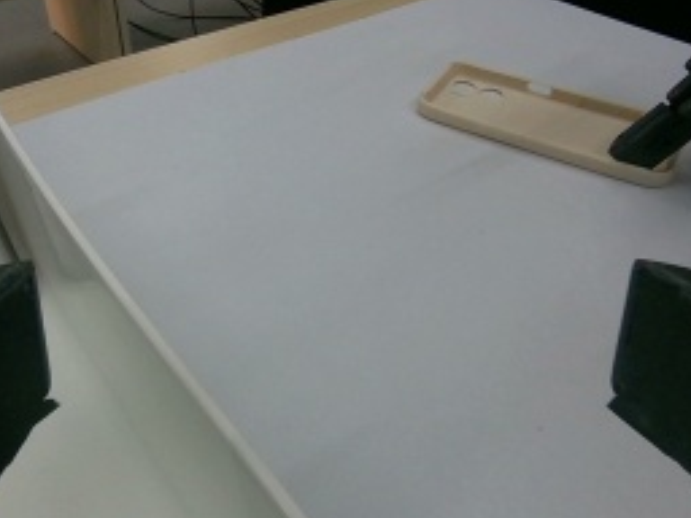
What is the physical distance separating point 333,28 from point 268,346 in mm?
376

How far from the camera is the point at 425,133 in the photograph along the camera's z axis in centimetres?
40.8

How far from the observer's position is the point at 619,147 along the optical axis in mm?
385

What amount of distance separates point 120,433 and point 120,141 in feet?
0.70

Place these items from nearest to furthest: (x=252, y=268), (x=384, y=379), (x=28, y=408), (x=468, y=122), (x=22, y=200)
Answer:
1. (x=28, y=408)
2. (x=22, y=200)
3. (x=384, y=379)
4. (x=252, y=268)
5. (x=468, y=122)

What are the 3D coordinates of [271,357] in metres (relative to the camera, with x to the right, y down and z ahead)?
(-0.033, 0.043, 0.258)

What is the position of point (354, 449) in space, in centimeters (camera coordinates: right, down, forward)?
(0.3, 7.3, 23.1)

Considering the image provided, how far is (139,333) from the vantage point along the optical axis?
0.505 feet

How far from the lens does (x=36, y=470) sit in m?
0.21

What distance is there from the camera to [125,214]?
0.32m

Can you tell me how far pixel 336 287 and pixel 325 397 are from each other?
0.213 ft

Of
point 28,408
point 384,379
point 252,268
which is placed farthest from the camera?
point 252,268

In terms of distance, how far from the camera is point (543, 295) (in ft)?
1.00

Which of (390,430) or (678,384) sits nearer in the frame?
(678,384)

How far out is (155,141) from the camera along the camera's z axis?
37.3cm

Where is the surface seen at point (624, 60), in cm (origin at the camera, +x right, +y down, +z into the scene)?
(23.7, -17.0, 52.0)

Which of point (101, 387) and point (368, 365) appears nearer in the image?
point (101, 387)

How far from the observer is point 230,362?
0.25 m

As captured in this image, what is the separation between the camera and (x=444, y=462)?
232 millimetres

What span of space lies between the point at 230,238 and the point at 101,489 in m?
0.14

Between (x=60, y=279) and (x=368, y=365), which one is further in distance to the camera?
(x=368, y=365)

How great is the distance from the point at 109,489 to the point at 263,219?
16.4 cm

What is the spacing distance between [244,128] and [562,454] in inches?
10.80
